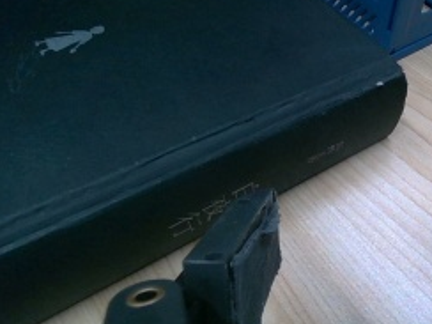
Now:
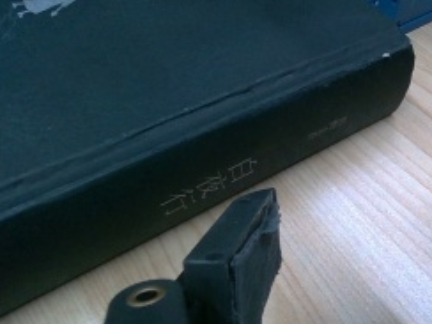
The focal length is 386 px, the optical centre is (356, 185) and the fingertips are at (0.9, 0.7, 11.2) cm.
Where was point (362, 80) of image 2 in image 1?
[357, 107]
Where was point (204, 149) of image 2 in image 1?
[210, 175]
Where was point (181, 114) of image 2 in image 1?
[189, 142]
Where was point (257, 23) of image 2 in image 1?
[259, 56]
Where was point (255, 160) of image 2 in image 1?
[257, 184]
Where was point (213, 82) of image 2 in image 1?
[218, 112]
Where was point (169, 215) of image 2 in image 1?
[176, 236]
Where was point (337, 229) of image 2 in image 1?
[335, 248]
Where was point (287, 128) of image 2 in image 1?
[287, 153]
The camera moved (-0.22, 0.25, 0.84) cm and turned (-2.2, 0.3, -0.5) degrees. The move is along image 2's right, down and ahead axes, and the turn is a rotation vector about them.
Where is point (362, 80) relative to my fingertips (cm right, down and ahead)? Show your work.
Match in image 1: (357, 107)
Lens distortion: small, but the parallax is too slight for a reliable depth
Estimated depth ≈ 14.5 cm
Right of the camera = (x − centre x) × depth ÷ focal length = (362 − 356) × 14.5 ÷ 386 = 0.2 cm
Down from the camera = (y − centre y) × depth ÷ focal length = (80 − 185) × 14.5 ÷ 386 = -3.9 cm
From the fingertips = (right, down, depth) − fingertips = (0.2, -3.9, 14.5) − (0.9, 0.7, 11.2) = (-0.7, -4.6, 3.3) cm
Between the fingers? no
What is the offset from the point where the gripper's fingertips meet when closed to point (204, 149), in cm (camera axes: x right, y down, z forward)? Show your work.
Match in image 1: (210, 175)
Lens distortion: small
Corrected for the turn = (210, 175) rotated by (2.2, -0.3, 0.5) degrees = (208, 159)
Disparity in y = 159 − 149 = 10 px
Pixels from centre = 159 − 185 = -26 px
Depth = (focal length × move down − pixels from centre × move ahead) ÷ disparity = (386 × 0.25 − (-26) × 0.84) ÷ 10 = (96.5 − (-21.84)) ÷ 10 = 118.34 ÷ 10 = 11.8 cm
Right of the camera = (x − centre x) × depth ÷ focal length = (204 − 356) × 11.8 ÷ 386 = -4.6 cm
Down from the camera = (y − centre y) × depth ÷ focal length = (149 − 185) × 11.8 ÷ 386 = -1.1 cm
From the fingertips = (right, down, depth) − fingertips = (-4.6, -1.1, 11.8) − (0.9, 0.7, 11.2) = (-5.5, -1.8, 0.6) cm
Between the fingers? no
